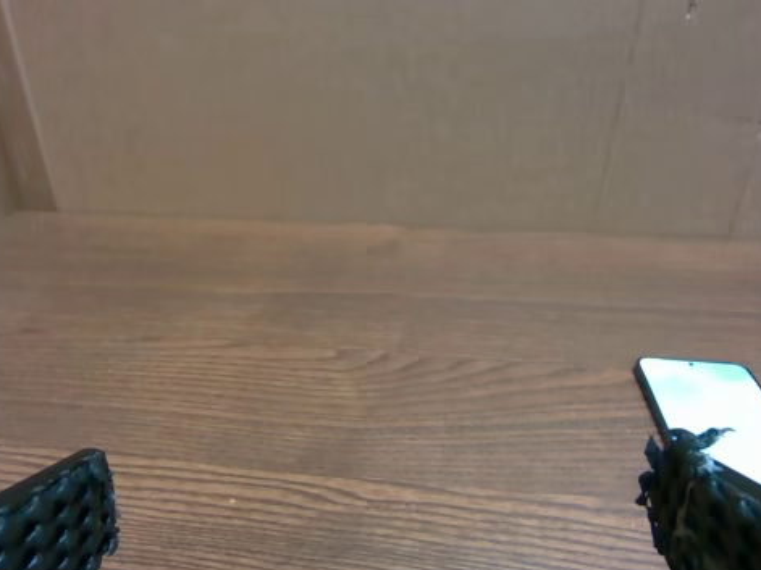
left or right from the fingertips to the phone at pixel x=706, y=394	right
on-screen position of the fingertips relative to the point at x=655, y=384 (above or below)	below
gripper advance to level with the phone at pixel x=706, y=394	0.212 metres
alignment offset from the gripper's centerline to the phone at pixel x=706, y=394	right by 0.226 metres and down by 0.142 metres
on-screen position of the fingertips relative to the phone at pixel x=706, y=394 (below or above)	below
